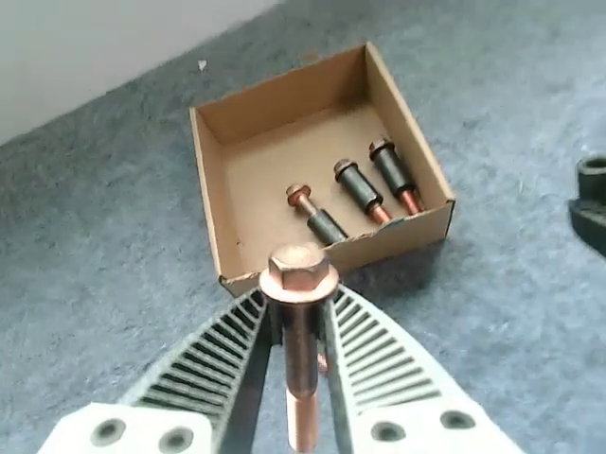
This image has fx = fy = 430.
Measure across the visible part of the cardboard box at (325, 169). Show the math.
Actual span ≈ 15.2 cm
Edge pixels: (205, 212), (422, 135)
Span in pixels = √((422 − 205)² + (212 − 135)²) = 230 px
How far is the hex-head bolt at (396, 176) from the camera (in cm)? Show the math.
Actual span ≈ 1.8 cm
Edge pixels: (386, 182), (408, 170)
Span in pixels = √((408 − 386)² + (182 − 170)²) = 25 px
Depth = focal length × actual span ÷ span in pixels = 430 × 1.8 ÷ 25 = 31.0 cm
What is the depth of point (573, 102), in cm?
32.6
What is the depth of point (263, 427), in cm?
26.4
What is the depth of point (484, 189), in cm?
30.9
